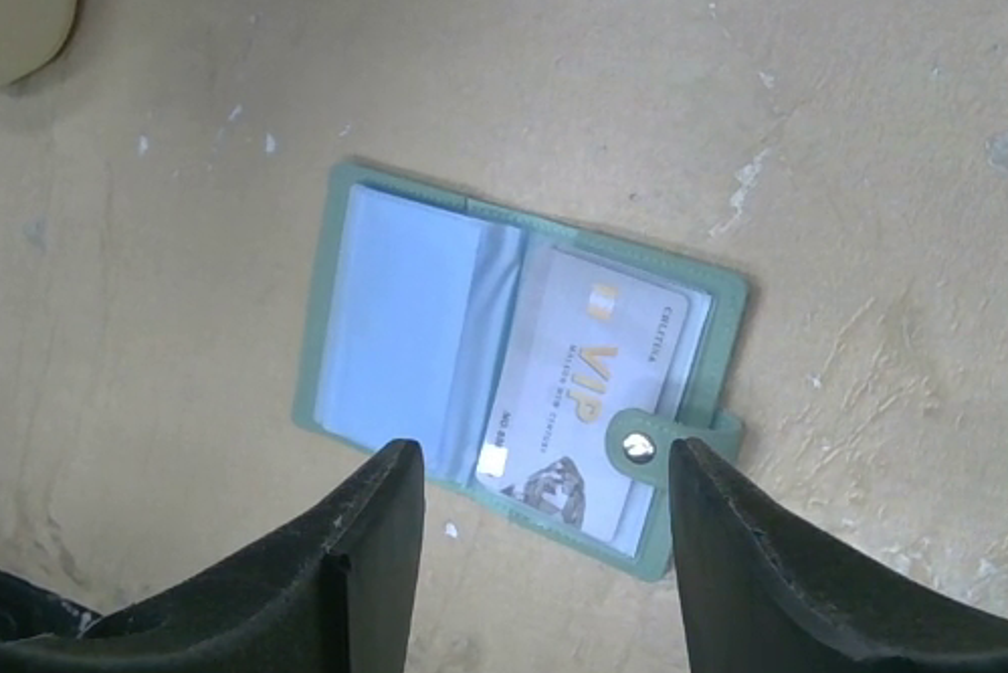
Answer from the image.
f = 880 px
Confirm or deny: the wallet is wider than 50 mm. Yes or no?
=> yes
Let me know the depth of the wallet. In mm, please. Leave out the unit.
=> 295
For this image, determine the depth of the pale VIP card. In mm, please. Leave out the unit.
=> 282
